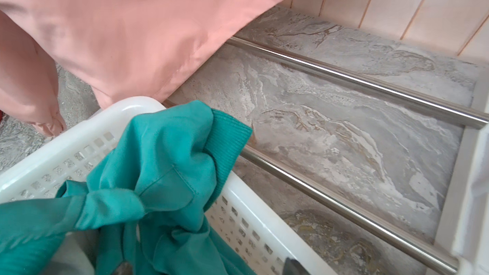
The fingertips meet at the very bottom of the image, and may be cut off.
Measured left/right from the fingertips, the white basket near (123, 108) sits 8.4 centimetres to the left.
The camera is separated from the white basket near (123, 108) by 21.6 centimetres.
